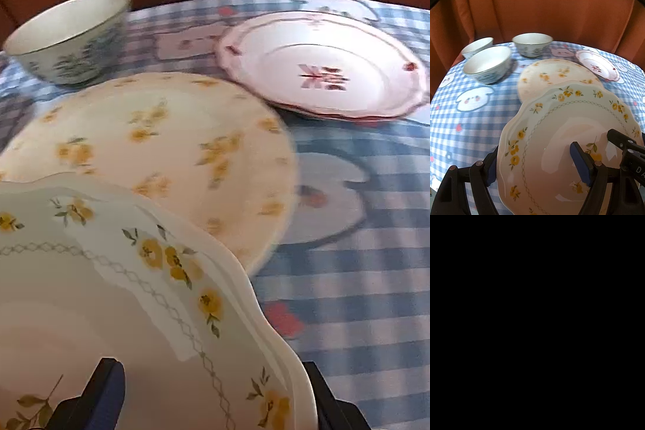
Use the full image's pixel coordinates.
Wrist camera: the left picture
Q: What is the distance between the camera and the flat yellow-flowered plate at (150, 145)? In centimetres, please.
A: about 25.1 centimetres
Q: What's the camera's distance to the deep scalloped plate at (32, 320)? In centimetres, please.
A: about 12.2 centimetres
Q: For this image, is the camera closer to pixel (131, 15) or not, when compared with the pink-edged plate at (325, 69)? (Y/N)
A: N
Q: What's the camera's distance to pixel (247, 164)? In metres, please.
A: about 0.205 metres
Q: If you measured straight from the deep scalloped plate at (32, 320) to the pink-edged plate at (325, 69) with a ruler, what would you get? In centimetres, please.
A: about 29.7 centimetres
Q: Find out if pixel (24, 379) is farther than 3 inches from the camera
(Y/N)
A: Y
